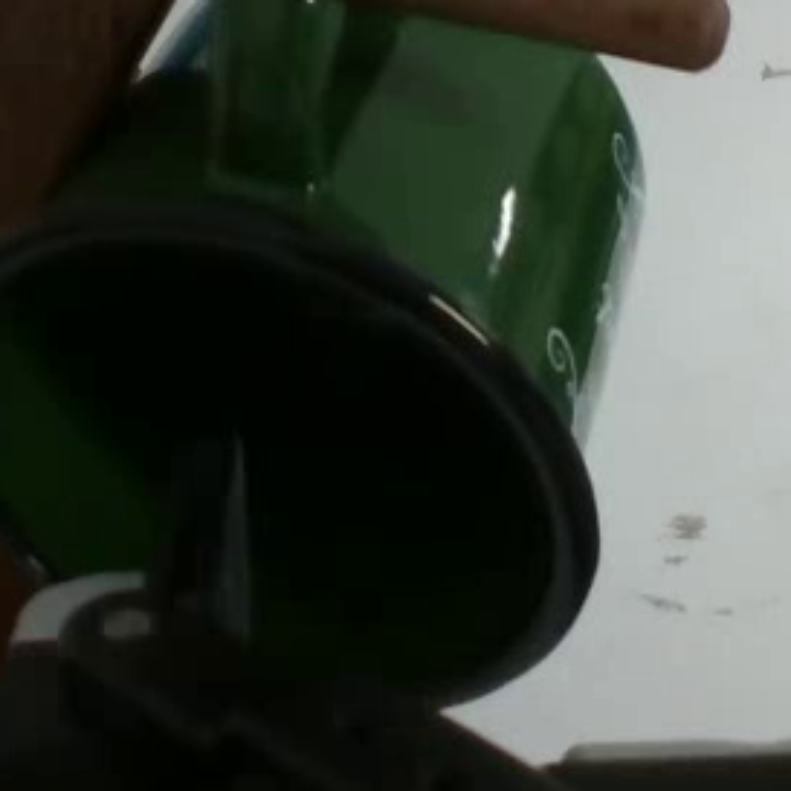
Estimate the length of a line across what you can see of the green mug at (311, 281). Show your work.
Physical size ≈ 7.7 cm
Edge pixels: (108, 125), (590, 496)
Size in the image = sqrt((590 - 108)^2 + (496 - 125)^2) = 608 px
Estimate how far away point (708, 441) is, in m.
0.388
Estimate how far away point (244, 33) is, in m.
0.200
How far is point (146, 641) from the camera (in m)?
0.132
